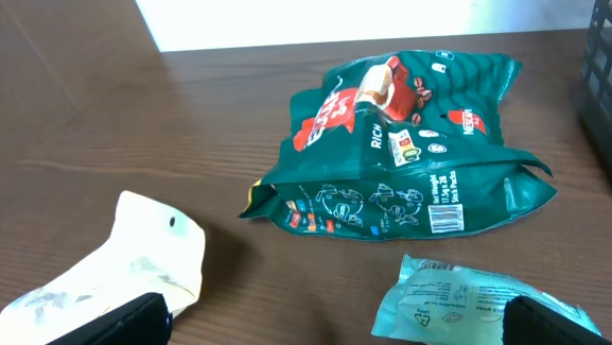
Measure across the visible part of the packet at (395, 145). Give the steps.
Actual span ≈ 16.3 cm
Opposite edges: (392, 53), (398, 237)
Span in the image = sqrt((398 - 392)^2 + (237 - 53)^2) = 184 px
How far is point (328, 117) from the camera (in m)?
0.308
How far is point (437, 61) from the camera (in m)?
0.317
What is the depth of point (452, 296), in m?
0.193
